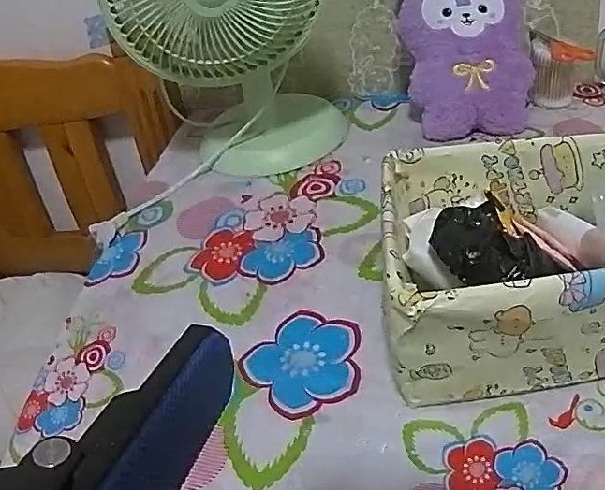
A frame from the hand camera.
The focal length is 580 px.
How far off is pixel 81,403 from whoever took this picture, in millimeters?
394 millimeters
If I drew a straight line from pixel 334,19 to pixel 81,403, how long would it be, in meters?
0.524 meters
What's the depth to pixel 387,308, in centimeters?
31.3 centimeters
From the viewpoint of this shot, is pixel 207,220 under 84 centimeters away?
yep
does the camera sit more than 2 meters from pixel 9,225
nope
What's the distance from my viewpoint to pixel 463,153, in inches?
15.4 inches
